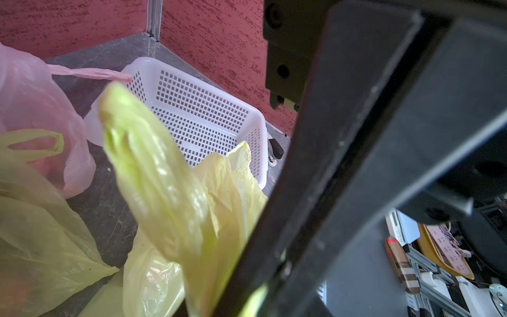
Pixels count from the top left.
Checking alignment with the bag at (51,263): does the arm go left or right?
left
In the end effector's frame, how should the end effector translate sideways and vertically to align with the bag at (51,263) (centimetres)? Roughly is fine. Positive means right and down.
-23, 11
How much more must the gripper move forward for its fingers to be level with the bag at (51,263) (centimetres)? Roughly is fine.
7
